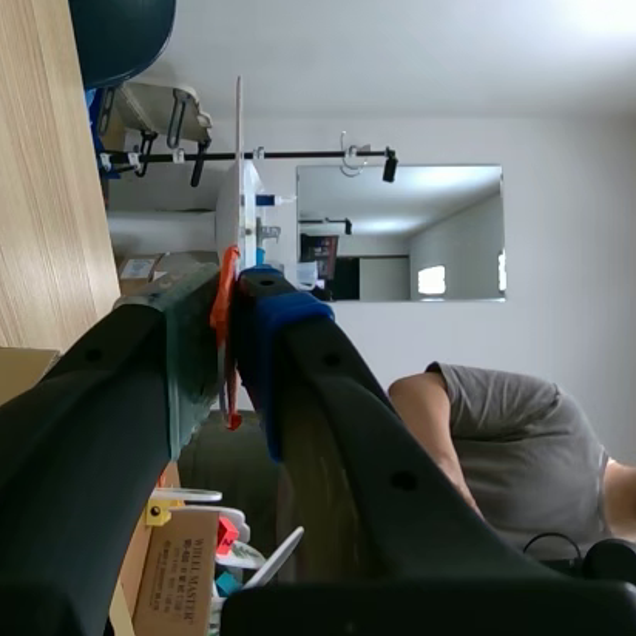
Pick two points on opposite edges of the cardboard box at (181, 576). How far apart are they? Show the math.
Physical size ≈ 7.8 cm
Endpoints: (144, 573), (211, 580)
Size in pixels = sqrt((211 - 144)^2 + (580 - 573)^2) = 67 px
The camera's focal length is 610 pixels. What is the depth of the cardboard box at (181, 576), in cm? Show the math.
Depth = focal length * physical size / size in pixels = 610 * 7.8 / 67 = 71.0 cm
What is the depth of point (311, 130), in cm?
263.4
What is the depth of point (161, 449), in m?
0.101
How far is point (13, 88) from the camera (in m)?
0.380
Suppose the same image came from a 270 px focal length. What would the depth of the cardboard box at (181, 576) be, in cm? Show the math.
Depth = focal length * physical size / size in pixels = 270 * 7.8 / 67 = 31.4 cm
